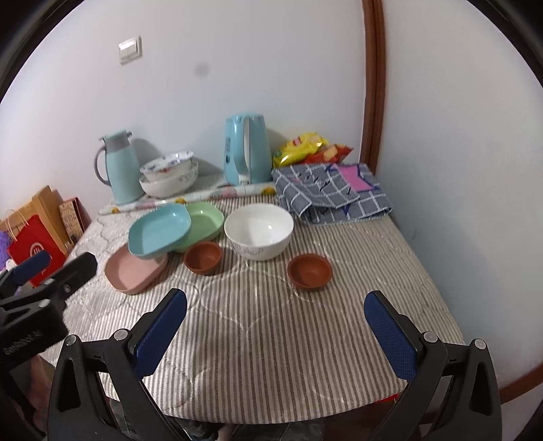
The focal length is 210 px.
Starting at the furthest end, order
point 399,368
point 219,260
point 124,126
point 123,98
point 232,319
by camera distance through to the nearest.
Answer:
point 124,126 → point 123,98 → point 219,260 → point 232,319 → point 399,368

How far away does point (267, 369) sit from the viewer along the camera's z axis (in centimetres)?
22.7

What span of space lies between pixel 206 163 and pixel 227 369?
2.093 ft

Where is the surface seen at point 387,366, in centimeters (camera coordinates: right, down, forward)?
(15.3, 18.7, 21.3)

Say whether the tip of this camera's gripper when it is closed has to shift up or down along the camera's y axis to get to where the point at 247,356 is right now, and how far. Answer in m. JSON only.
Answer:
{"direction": "down", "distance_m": 0.131}

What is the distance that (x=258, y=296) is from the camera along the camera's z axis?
0.32m

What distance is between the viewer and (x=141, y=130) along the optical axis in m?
0.55

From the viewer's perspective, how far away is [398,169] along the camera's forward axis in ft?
1.81

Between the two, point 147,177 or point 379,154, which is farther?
point 379,154

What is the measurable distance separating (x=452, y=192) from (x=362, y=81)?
48.1cm

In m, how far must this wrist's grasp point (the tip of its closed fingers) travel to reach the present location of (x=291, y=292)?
0.20

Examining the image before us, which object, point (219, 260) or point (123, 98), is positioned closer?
point (219, 260)

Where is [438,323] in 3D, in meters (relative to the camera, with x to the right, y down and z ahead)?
(0.273, 0.155, 0.245)

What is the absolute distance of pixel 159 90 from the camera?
19.12 inches

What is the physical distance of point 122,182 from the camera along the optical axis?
52.3cm

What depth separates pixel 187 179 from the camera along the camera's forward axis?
1.757ft

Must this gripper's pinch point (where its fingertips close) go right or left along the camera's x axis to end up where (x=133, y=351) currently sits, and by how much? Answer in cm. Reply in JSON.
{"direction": "left", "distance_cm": 5.6}

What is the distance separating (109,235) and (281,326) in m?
0.52

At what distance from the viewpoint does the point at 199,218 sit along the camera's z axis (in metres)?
0.48

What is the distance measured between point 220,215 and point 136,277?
0.734ft

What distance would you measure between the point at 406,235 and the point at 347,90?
0.52 m

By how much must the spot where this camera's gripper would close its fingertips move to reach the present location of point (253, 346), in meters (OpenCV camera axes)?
(-0.032, 0.121, 0.123)

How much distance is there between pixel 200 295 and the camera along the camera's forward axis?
31.7 cm

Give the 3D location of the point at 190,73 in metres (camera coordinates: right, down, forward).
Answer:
(-0.264, -0.489, 0.474)

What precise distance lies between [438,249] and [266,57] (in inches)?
28.79

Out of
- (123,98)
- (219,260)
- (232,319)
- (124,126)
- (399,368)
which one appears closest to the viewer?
(399,368)

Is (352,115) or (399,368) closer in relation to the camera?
(399,368)
